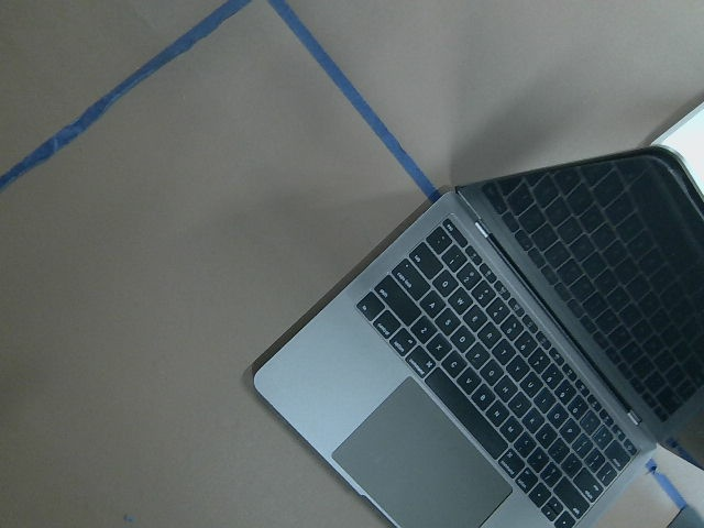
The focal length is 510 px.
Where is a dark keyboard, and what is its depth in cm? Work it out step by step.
Pixel: (441, 308)
Edges: (457, 417), (547, 339)
Size in pixels = sqrt((547 - 457)**2 + (417 - 339)**2) = 119 px
Actual size ~ 10.2 cm
Depth = focal length * actual size / size in pixels = 510 * 10.2 / 119 = 43.7 cm
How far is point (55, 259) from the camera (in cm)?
33.8
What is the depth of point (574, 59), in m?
0.434
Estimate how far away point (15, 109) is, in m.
0.330
